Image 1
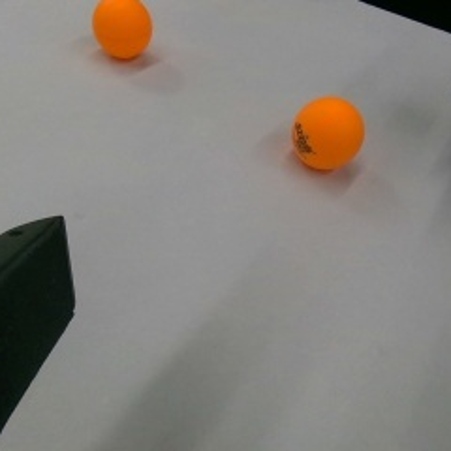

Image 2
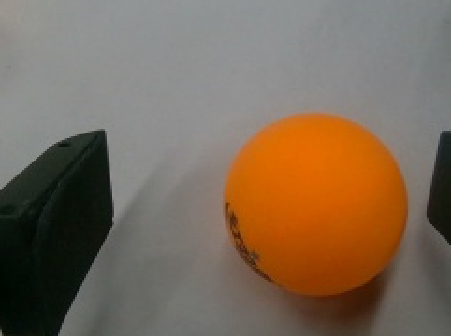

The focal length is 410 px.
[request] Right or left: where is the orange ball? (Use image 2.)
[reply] right
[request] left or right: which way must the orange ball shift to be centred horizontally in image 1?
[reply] left
